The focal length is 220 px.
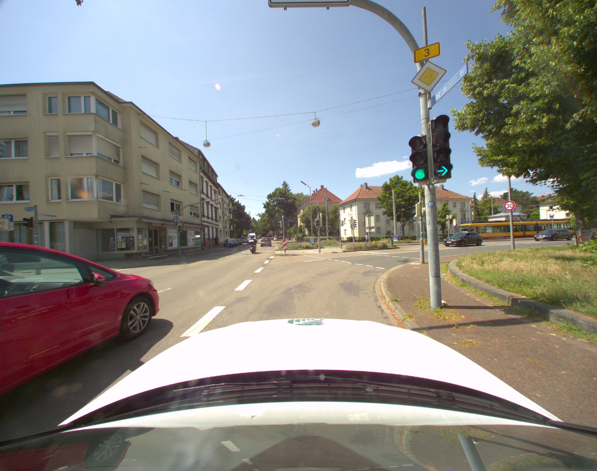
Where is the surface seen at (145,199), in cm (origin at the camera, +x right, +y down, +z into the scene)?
(-1377, -305, 1962)

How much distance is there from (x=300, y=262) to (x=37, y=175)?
19.0m

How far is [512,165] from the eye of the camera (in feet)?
26.6

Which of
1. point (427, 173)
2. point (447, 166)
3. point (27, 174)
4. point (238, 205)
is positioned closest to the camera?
point (447, 166)

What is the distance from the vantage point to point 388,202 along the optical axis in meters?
39.8

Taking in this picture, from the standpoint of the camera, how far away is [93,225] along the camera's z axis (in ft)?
56.8

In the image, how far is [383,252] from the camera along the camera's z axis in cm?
1771

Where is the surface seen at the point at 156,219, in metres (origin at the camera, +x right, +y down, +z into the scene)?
(-12.10, -1.25, 18.56)

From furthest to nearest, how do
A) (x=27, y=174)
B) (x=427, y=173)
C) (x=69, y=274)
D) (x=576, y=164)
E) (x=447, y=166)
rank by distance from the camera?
(x=27, y=174) > (x=576, y=164) > (x=427, y=173) > (x=447, y=166) > (x=69, y=274)

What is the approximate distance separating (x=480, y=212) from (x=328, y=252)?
7837cm

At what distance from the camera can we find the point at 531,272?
18.3 ft

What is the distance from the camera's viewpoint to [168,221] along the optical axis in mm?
19995

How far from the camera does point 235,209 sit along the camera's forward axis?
211 ft

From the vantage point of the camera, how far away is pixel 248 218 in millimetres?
67025

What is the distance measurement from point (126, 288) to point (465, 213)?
73.2 meters

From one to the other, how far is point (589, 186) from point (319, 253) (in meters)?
13.8

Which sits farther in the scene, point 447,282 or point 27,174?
point 27,174

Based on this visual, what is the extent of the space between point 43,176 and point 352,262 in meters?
21.3

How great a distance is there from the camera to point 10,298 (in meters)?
2.02

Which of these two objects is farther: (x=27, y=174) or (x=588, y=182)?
(x=27, y=174)

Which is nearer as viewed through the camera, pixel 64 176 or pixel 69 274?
pixel 69 274

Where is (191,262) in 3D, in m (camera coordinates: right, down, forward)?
(-7.57, 1.88, 15.24)

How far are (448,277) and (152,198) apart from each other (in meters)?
23.4
